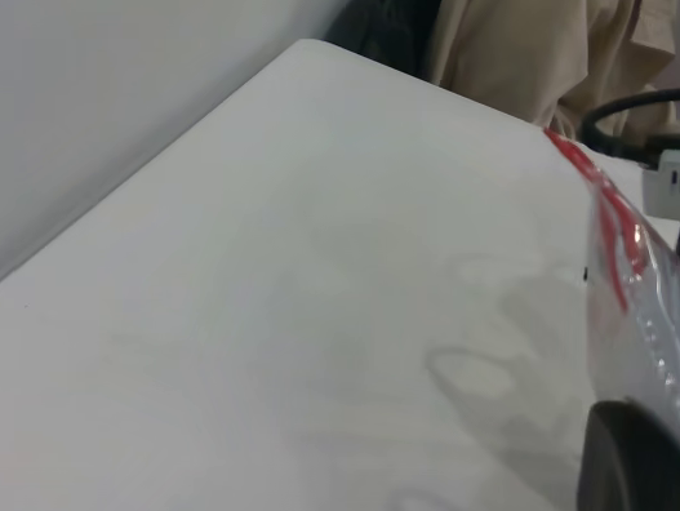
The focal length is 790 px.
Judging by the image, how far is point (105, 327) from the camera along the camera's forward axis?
0.38m

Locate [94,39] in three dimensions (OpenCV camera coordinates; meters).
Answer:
(-0.117, -0.103, 0.386)

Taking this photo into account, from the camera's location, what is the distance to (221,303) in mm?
417

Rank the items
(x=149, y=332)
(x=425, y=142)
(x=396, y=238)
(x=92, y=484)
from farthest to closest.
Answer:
(x=425, y=142)
(x=396, y=238)
(x=149, y=332)
(x=92, y=484)

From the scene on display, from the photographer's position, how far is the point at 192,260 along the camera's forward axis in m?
0.44

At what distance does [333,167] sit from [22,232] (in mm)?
250

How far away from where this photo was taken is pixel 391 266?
49.7cm

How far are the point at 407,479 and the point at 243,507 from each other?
79 millimetres

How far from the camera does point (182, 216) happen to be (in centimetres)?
47.3

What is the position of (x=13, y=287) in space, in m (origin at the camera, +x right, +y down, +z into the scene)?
(-0.155, 0.015, 0.381)

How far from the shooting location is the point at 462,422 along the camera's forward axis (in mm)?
398

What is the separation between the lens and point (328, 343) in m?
0.42

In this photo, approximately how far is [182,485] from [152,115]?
0.24 meters

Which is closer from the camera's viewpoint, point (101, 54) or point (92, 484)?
point (92, 484)

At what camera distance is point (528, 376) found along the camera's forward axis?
0.45 meters

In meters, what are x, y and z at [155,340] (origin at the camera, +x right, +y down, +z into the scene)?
(-0.088, 0.041, 0.380)

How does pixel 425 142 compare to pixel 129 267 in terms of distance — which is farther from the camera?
pixel 425 142

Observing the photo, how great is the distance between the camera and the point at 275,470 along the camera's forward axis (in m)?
0.34

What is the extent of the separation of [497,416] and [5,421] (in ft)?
0.77

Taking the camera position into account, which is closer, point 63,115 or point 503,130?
point 63,115

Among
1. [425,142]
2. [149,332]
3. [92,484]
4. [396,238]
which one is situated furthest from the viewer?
[425,142]

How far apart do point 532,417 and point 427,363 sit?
0.06 metres

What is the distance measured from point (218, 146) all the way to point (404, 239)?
0.15 m
